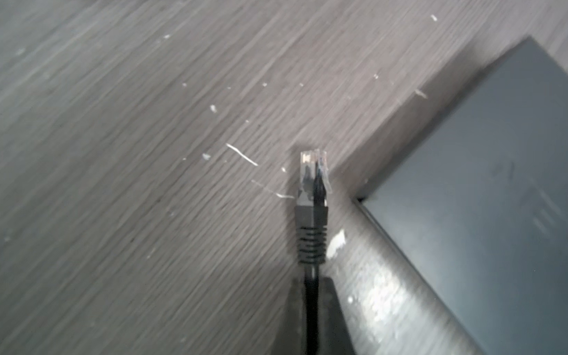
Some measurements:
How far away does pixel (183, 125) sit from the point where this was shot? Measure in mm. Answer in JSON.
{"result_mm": 110}
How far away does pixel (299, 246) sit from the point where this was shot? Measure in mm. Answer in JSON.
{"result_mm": 96}
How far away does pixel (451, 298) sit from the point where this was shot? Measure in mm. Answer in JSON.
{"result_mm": 79}
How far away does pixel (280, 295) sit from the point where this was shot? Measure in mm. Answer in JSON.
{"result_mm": 101}
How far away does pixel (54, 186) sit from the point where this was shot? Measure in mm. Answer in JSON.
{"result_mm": 109}
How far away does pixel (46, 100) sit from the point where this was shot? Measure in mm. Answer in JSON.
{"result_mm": 113}
